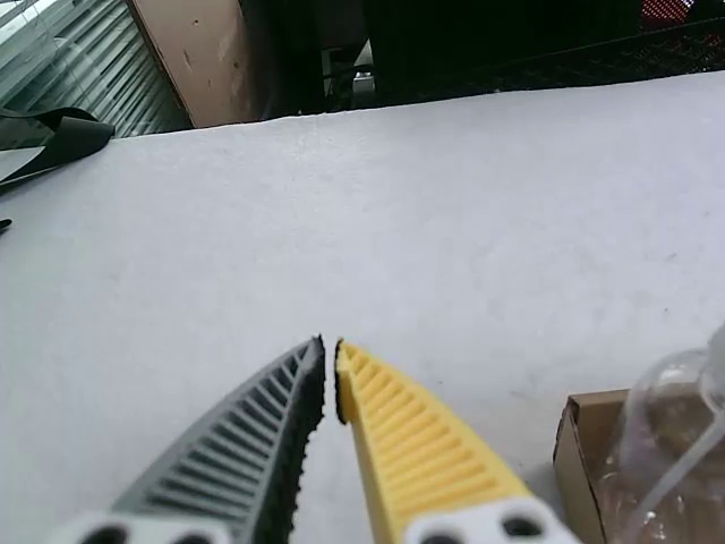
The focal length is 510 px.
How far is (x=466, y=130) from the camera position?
0.38 metres

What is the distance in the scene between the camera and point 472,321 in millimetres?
266

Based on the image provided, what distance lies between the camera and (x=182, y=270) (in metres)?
0.34

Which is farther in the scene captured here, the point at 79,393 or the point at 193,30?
the point at 193,30

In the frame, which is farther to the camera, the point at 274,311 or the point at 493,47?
the point at 493,47

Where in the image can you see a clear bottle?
[680,432]

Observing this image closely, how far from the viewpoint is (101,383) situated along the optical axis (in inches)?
11.40

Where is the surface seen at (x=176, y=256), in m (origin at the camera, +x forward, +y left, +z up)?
(0.354, 0.127, 0.013)

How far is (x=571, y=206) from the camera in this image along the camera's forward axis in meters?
0.30

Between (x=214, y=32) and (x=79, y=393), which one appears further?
(x=214, y=32)

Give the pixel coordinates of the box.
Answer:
[583, 452]

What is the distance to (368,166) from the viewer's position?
1.245 feet

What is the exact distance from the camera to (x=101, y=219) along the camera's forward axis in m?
0.41

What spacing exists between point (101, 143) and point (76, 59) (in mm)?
611

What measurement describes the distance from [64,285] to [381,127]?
0.858 feet

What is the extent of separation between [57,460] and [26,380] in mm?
68

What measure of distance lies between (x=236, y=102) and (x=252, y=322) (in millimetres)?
1110

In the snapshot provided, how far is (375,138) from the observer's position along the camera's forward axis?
40.2cm

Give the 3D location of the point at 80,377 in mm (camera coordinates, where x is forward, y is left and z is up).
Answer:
(295, 160, -59)
